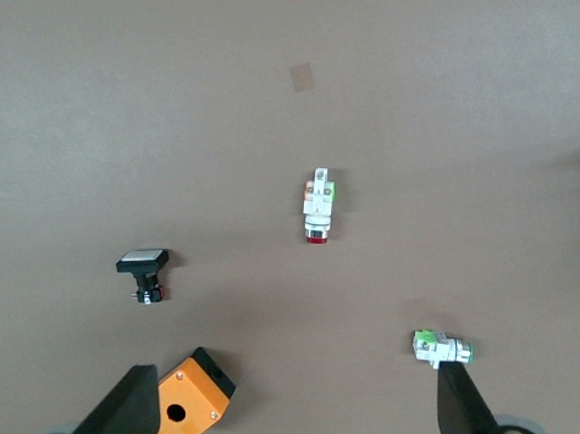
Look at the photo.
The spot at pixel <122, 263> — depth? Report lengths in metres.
0.558m
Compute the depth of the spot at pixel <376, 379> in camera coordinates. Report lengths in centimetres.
56.7cm
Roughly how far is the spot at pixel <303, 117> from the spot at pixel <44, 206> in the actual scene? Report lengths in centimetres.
33.2cm
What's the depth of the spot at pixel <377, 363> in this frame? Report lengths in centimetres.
56.3cm
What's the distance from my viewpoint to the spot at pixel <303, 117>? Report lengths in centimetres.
52.9cm
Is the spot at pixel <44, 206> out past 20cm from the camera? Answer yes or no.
Yes
